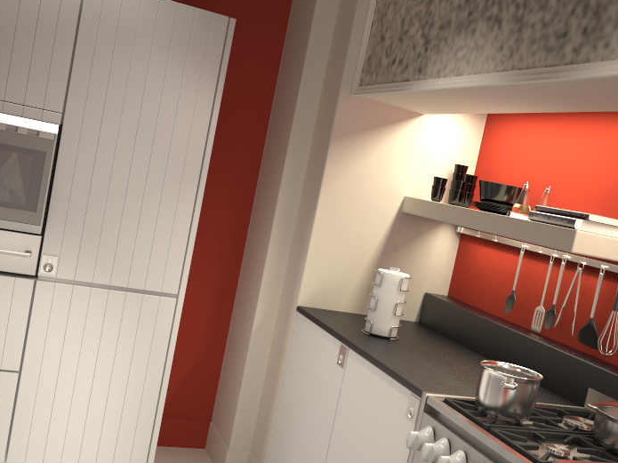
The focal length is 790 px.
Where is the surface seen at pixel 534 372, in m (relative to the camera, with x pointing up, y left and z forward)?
(-0.46, -0.74, 2.54)

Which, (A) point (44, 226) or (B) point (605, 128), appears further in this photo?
(A) point (44, 226)

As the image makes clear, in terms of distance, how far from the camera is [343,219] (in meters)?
3.92

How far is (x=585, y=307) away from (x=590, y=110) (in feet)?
2.76

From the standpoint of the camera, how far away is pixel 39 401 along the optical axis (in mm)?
3517

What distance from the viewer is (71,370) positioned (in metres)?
3.54

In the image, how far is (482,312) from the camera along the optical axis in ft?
12.3

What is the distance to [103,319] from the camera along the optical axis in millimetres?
3564

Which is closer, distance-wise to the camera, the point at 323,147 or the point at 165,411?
the point at 323,147

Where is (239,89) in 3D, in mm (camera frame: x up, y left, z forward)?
(779, 379, 4376)

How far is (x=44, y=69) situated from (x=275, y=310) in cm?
164

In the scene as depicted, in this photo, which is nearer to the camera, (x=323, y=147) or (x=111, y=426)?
(x=111, y=426)

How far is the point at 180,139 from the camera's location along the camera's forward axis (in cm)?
358

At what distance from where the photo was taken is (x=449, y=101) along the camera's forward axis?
3.32 meters

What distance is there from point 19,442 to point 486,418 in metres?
2.14

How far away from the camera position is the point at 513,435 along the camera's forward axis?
228cm

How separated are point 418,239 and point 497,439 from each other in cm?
192

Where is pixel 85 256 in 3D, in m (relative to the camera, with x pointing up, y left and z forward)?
(-0.11, 0.98, 3.50)

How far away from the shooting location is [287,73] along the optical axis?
428 centimetres

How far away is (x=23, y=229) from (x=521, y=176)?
2.26 m

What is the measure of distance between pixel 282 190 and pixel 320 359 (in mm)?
979

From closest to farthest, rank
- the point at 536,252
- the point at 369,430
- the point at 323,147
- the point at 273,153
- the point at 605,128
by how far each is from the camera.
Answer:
the point at 369,430, the point at 605,128, the point at 536,252, the point at 323,147, the point at 273,153

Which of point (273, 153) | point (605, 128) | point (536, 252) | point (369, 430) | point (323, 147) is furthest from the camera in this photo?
point (273, 153)
